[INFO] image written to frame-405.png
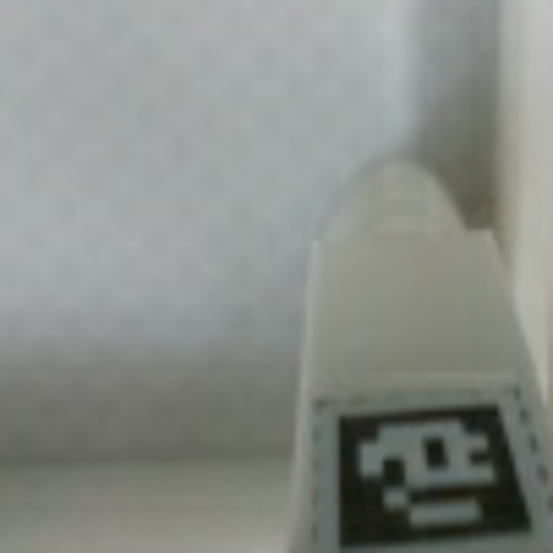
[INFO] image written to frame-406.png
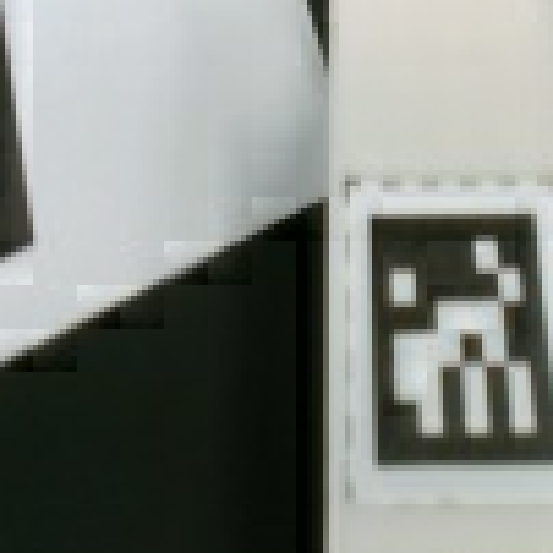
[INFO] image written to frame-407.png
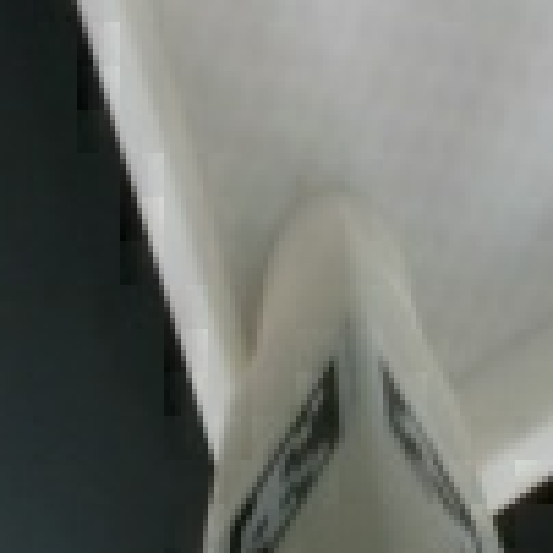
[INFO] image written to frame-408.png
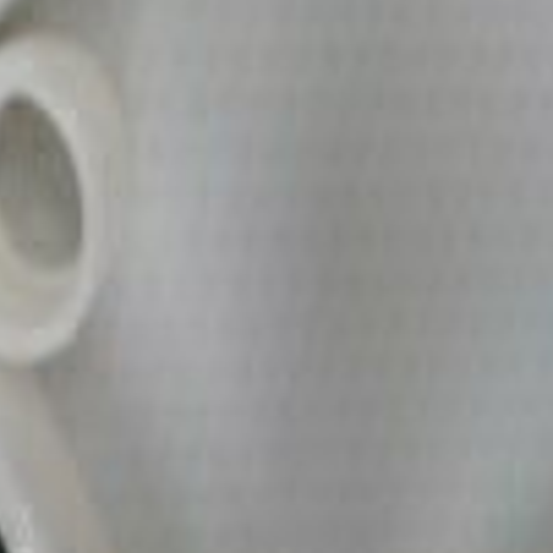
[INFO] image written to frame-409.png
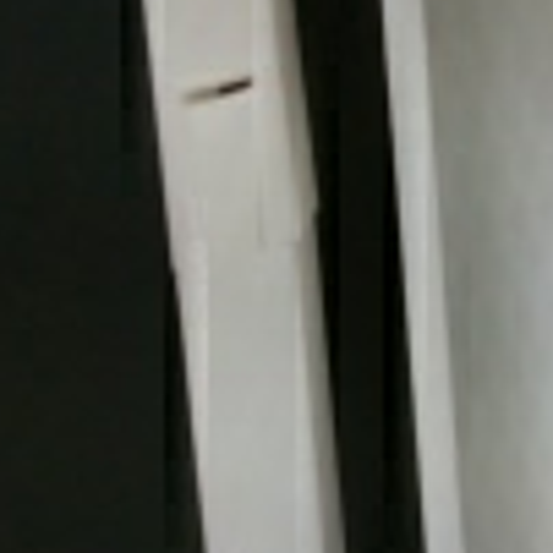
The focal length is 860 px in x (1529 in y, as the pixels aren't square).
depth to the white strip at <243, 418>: 14.6 centimetres.
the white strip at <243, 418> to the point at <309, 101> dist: 4.2 centimetres.
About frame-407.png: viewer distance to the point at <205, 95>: 18.4 centimetres.
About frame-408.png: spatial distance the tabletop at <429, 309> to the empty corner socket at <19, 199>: 9.3 centimetres.
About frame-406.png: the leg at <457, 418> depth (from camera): 9.0 centimetres.
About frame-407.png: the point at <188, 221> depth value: 16.4 centimetres.
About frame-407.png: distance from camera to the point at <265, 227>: 18.9 centimetres.
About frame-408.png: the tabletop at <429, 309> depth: 20.2 centimetres.
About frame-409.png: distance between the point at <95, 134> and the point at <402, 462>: 7.0 centimetres.
